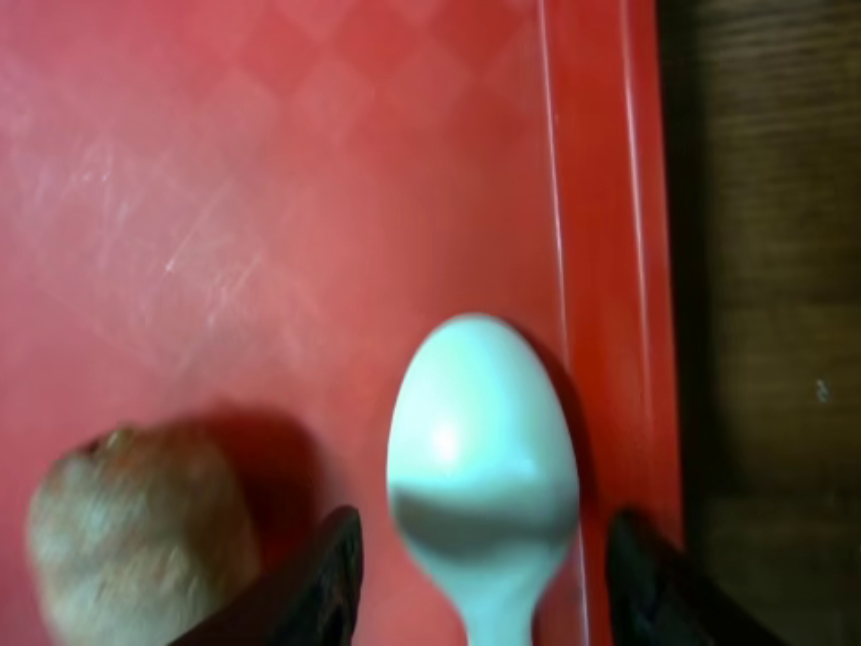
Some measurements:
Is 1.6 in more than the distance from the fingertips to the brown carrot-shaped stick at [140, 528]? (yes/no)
no
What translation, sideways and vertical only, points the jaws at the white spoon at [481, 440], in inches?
0.0 to the left, 0.5 up
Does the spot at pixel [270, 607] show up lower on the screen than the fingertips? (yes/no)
yes
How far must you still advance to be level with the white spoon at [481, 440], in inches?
0.3
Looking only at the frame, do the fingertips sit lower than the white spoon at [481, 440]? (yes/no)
yes
